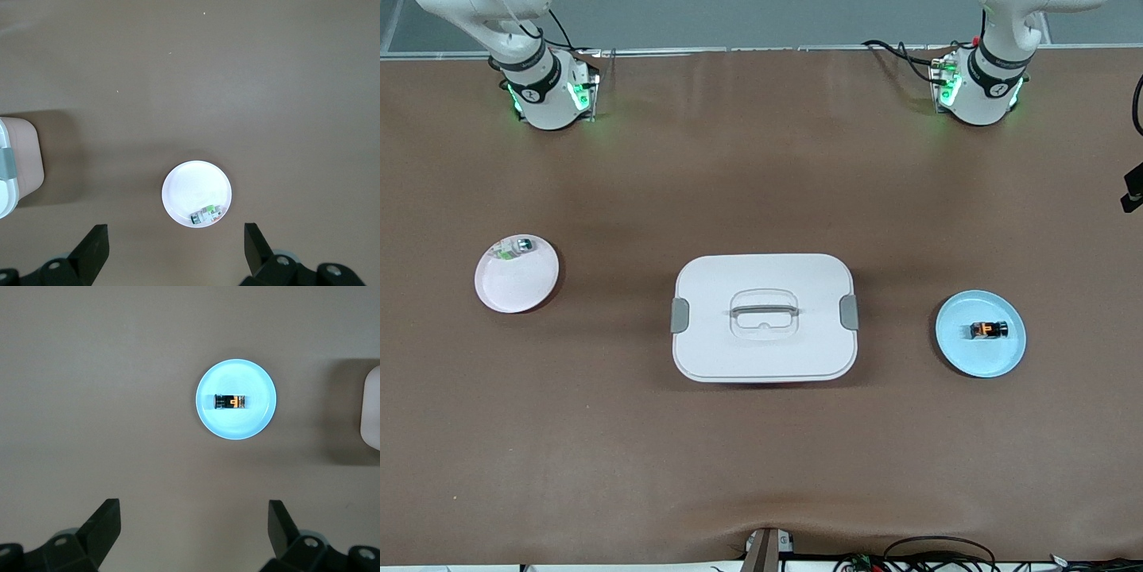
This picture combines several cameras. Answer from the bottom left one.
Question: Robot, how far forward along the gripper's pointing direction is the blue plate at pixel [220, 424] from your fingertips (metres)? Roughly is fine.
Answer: 0.44 meters more.

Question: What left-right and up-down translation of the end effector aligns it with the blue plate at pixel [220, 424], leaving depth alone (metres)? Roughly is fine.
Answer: 0.03 meters right and 0.01 meters up, then it's aligned.

